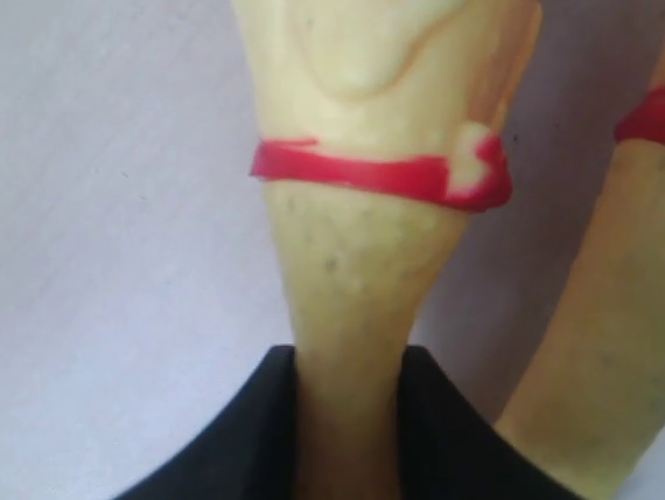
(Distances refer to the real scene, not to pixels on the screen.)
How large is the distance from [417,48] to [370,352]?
1.91 inches

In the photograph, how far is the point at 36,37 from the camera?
164 millimetres

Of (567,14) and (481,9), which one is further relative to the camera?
(567,14)

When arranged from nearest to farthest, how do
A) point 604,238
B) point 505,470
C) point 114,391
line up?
point 505,470
point 604,238
point 114,391

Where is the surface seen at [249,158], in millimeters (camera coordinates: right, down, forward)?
(-23, -26, 160)

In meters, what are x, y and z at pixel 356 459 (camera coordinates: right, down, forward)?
(0.004, 0.037, 0.102)

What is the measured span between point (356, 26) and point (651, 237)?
0.066 meters

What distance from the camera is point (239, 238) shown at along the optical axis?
0.162 meters

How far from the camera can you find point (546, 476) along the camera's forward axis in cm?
7.4

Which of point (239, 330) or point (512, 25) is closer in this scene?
point (512, 25)

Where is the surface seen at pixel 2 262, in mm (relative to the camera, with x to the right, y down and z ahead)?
(-95, 3, 170)

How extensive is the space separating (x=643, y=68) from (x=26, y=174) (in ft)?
0.561

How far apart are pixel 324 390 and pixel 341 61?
0.054m

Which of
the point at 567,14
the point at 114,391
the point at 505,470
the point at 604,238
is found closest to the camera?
the point at 505,470

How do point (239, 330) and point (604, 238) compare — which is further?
point (239, 330)

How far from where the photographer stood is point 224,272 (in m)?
0.163

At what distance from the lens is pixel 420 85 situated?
81 millimetres

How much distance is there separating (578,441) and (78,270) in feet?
0.446

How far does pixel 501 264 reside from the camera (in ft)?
0.505

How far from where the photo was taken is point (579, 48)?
5.83 inches

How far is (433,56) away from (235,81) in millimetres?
91

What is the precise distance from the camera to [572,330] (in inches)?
4.58

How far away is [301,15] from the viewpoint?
3.25 inches
